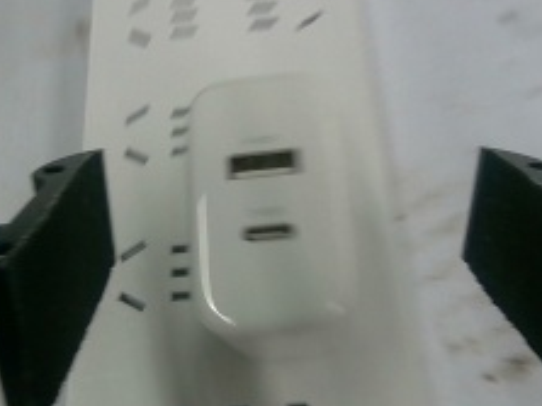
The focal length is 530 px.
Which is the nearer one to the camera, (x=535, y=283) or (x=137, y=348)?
(x=535, y=283)

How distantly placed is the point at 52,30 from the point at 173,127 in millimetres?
92

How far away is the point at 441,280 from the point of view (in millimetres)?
164

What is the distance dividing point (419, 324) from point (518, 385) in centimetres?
3.1

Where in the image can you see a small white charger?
(275, 207)

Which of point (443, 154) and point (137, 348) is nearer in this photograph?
point (137, 348)

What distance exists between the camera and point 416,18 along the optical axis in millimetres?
201

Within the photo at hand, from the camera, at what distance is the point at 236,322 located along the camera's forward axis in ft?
0.401

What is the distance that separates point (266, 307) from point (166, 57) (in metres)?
0.087

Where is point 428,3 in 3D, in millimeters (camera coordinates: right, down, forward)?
(59, -75, 203)

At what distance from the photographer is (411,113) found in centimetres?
18.6

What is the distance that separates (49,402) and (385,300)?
0.270 feet

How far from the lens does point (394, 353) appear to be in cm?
12.8

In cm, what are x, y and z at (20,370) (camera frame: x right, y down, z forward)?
(-3.6, 2.4, 7.4)

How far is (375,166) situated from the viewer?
5.77 inches

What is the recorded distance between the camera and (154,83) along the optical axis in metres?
0.160

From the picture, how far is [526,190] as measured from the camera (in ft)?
0.299

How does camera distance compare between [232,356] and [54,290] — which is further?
[232,356]
